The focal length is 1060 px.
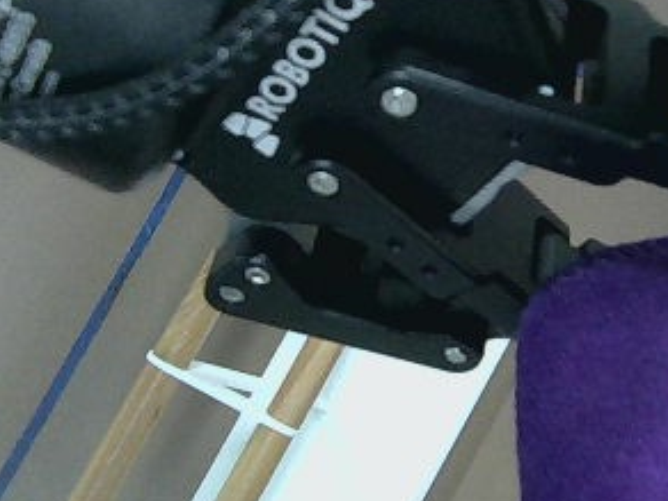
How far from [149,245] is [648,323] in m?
0.480

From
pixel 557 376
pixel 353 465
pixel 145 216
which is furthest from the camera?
pixel 145 216

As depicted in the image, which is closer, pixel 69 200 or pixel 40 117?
pixel 40 117

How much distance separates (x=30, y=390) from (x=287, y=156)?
0.515m

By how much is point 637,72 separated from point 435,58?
0.105 ft

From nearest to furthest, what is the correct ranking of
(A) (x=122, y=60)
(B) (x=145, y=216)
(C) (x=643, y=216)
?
1. (A) (x=122, y=60)
2. (C) (x=643, y=216)
3. (B) (x=145, y=216)

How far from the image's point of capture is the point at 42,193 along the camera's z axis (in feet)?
2.238

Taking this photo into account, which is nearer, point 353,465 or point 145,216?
point 353,465

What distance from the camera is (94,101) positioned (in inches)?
5.48

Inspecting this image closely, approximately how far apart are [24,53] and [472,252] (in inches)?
3.29

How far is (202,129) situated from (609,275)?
0.240 ft

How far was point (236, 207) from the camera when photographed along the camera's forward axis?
178 millimetres

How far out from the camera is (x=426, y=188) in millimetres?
171

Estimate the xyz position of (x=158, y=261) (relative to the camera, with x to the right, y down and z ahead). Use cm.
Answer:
(-10.0, 0.6, 62.1)

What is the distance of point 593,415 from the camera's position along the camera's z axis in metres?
0.172

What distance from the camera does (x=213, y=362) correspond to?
585 millimetres

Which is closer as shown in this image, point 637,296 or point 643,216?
point 637,296

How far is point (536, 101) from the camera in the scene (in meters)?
0.151

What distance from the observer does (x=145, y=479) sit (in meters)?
0.585

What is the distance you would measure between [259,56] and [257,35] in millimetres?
10

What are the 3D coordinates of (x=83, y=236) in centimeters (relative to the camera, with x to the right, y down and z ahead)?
(-15.0, -0.9, 65.6)

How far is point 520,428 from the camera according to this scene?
0.178 m

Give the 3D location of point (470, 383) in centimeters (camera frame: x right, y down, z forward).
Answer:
(6.5, 6.4, 50.5)
